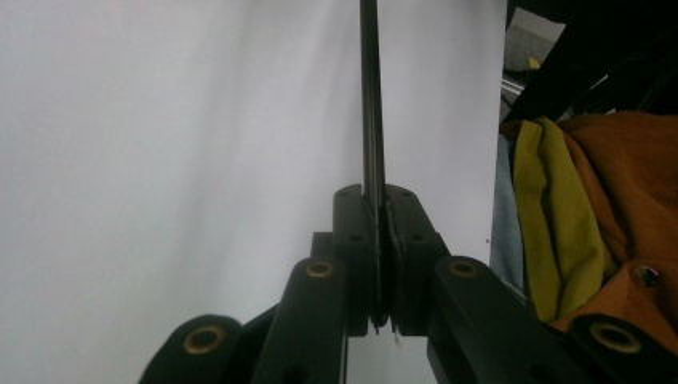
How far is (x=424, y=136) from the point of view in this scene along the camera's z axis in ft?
0.697

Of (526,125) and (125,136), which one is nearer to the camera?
(125,136)

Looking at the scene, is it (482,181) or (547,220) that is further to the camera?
(547,220)

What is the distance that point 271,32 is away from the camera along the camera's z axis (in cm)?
21.1

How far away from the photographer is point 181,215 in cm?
15.5

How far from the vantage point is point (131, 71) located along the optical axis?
0.175 m

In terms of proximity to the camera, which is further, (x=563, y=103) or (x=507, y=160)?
(x=563, y=103)

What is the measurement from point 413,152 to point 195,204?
123 millimetres

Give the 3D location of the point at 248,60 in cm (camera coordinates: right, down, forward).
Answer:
(-5.1, -7.6, 19.8)

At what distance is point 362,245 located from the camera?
0.078 meters

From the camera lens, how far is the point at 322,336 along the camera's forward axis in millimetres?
53

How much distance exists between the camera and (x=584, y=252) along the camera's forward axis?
23.9 centimetres

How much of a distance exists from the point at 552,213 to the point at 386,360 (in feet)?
0.618

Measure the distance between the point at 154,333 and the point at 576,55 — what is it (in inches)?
19.08

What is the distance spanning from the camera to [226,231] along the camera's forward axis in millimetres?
158

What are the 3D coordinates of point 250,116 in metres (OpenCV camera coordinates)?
(-0.047, -0.040, 0.185)

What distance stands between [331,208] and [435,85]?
120mm
